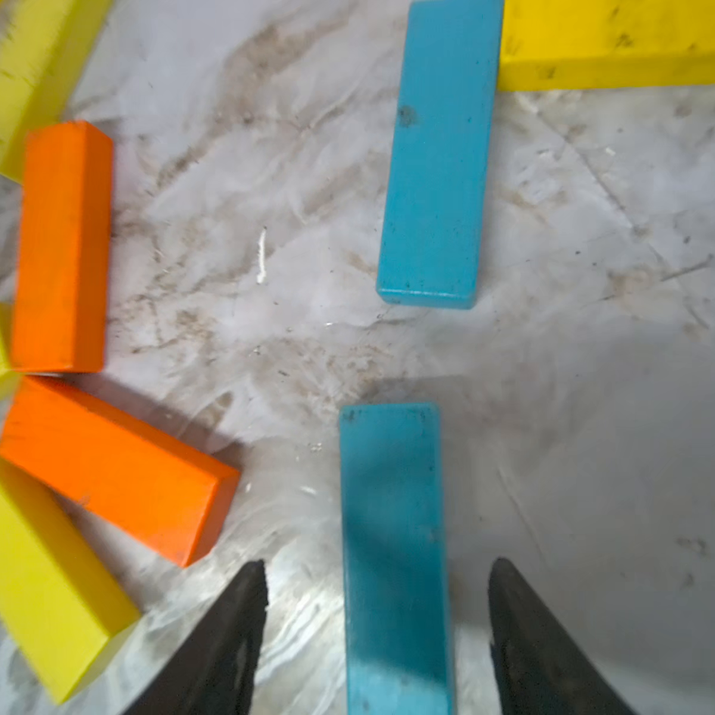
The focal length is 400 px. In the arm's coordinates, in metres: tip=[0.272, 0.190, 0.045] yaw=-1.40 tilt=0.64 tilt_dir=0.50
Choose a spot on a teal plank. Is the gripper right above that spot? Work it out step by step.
Teal plank: at (394, 496)
Where the gripper would land: (395, 558)
Offset right in the image ≈ 0.000 m
Offset up in the image ≈ 0.015 m
Image right, in the arm's axes = (cos(yaw), sin(yaw)) = (cos(-1.40), sin(-1.40)) = (0.170, -0.985)
Image up, in the arm's axes = (-sin(yaw), cos(yaw)) = (0.985, 0.170)
Move = offset right × image right + offset up × image up = 0.000 × (0.170, -0.985) + 0.015 × (0.985, 0.170) = (0.015, 0.003) m
Goal = tip + move = (0.272, 0.190) + (0.015, 0.003) = (0.287, 0.193) m
Distance to move = √(0.015² + 0.003²) = 0.015 m
Lined up (within 0.02 m)? 0.015 < 0.02, so yes
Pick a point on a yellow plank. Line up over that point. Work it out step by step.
Yellow plank: at (668, 43)
Where the gripper would land: (395, 558)
Offset right in the image ≈ 0.077 m
Offset up in the image ≈ 0.132 m
Image right, in the arm's axes = (cos(yaw), sin(yaw)) = (cos(-1.40), sin(-1.40)) = (0.170, -0.985)
Image up, in the arm's axes = (-sin(yaw), cos(yaw)) = (0.985, 0.170)
Move = offset right × image right + offset up × image up = 0.077 × (0.170, -0.985) + 0.132 × (0.985, 0.170) = (0.143, -0.053) m
Goal = tip + move = (0.272, 0.190) + (0.143, -0.053) = (0.415, 0.137) m
Distance to move = √(0.143² + (-0.053)²) = 0.153 m
Lined up before moving (within 0.02 m)? 0.153 ≥ 0.02, so no
